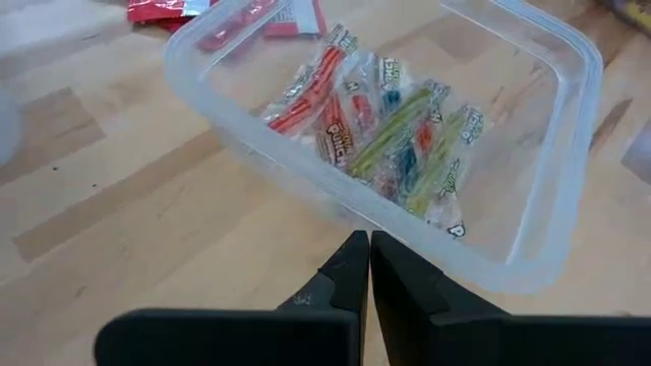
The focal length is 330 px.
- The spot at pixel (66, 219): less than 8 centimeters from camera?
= No
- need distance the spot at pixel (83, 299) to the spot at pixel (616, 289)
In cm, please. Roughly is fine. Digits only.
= 29
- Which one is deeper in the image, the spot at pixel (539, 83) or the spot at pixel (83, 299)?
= spot at pixel (539, 83)
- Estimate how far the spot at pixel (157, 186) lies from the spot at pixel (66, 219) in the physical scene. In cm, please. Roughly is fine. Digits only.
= 4
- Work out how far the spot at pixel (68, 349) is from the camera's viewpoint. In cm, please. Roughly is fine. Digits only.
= 14
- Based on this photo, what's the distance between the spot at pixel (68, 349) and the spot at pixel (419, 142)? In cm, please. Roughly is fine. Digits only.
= 21
